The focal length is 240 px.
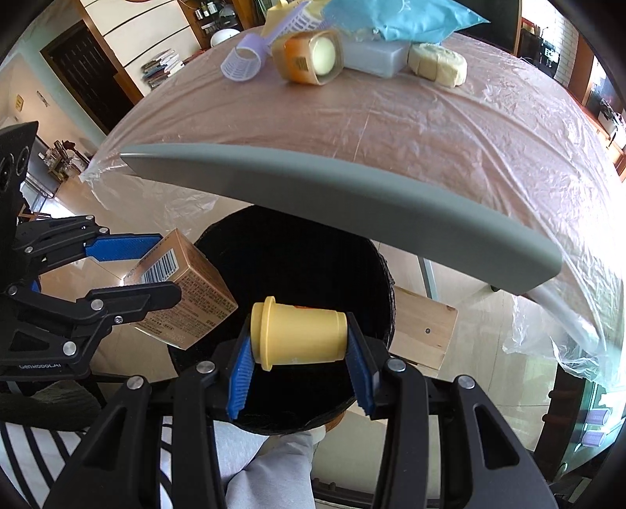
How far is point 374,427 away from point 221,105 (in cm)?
91.5

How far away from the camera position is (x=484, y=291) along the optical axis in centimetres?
73.4

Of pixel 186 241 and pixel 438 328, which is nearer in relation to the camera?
pixel 186 241

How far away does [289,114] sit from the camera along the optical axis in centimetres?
13.0

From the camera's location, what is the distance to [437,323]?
371mm

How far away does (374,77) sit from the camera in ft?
0.442

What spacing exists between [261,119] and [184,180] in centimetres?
6.4

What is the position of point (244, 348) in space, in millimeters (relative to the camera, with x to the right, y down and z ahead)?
(-22, 32, 87)

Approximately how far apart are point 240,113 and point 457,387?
195 millimetres

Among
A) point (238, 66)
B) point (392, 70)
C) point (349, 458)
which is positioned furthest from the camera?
point (349, 458)

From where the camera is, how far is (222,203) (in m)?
0.514

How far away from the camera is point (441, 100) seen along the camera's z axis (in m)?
0.114

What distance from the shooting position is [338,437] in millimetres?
678

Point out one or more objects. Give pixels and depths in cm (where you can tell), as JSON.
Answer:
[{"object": "wooden block", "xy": [423, 325], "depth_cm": 37.7}, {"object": "white box", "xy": [375, 54]}, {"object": "yellow plastic cup", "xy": [299, 333], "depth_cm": 9.6}]

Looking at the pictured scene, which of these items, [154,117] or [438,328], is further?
[438,328]

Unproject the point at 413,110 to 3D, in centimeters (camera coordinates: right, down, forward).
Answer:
(6.8, -9.4, 11.3)

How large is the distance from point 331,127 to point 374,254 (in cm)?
11.5

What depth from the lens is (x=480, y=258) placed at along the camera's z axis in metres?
0.076
